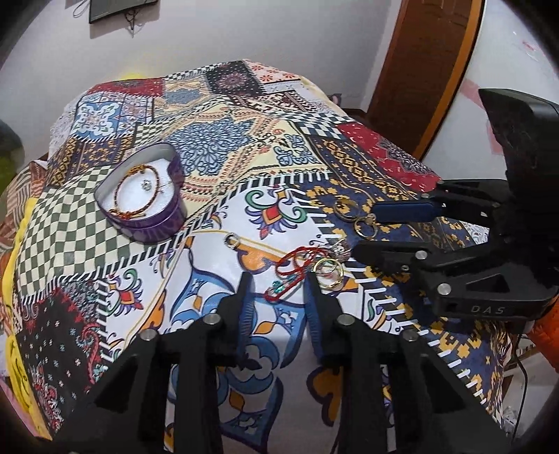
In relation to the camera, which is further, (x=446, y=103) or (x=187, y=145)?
(x=446, y=103)

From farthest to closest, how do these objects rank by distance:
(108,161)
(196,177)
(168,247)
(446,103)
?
(446,103) > (108,161) > (196,177) > (168,247)

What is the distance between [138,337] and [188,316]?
0.05 m

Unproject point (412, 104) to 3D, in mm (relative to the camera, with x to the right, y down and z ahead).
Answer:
(1130, -1027, 1363)

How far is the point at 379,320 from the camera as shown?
0.10 meters

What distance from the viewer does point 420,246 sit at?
0.11 meters

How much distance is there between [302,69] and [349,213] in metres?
1.66

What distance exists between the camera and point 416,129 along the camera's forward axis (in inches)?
55.82

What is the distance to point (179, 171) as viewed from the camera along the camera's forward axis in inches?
7.78

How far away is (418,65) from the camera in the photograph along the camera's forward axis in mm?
1130

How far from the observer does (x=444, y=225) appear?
184 millimetres

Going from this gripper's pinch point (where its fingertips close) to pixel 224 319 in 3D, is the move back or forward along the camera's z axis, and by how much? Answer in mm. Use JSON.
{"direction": "back", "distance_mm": 50}

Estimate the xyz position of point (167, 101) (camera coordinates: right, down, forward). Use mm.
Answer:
(-299, -328, 445)

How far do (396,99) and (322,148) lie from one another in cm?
189.9

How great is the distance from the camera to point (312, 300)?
98mm

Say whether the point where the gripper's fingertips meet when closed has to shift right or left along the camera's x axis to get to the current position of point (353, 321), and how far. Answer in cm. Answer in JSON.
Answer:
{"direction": "right", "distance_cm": 2.9}

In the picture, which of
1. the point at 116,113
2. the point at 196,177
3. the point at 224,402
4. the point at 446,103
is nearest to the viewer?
the point at 224,402

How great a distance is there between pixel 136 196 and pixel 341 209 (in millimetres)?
185

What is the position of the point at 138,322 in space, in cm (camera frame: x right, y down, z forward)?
(-10.4, 7.2, 12.1)

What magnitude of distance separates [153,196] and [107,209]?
5.2cm

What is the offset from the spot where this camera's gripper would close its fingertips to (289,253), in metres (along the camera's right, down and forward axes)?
(0.006, -0.016, 0.008)

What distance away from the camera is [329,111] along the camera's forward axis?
0.49 meters

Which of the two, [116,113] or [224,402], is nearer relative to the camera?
[224,402]

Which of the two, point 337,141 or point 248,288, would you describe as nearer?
point 248,288

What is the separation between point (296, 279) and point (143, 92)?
0.65 meters

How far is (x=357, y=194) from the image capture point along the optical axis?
188 mm

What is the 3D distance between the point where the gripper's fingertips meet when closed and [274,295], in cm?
1.3
